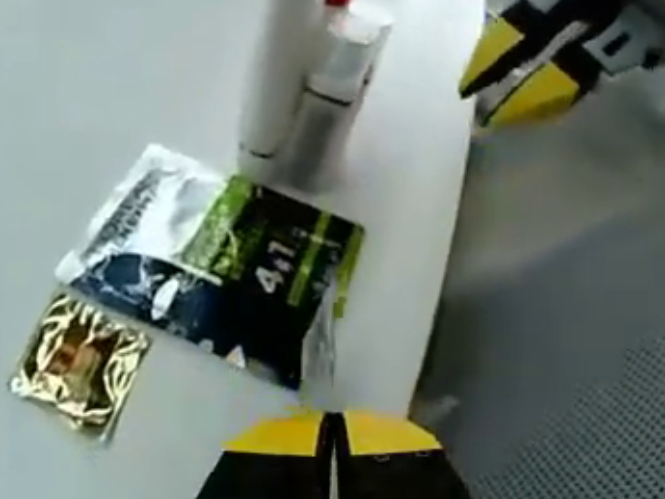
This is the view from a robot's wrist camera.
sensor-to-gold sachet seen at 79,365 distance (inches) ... 7
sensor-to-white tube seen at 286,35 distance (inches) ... 7
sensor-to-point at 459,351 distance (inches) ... 10
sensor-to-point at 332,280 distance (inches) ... 9
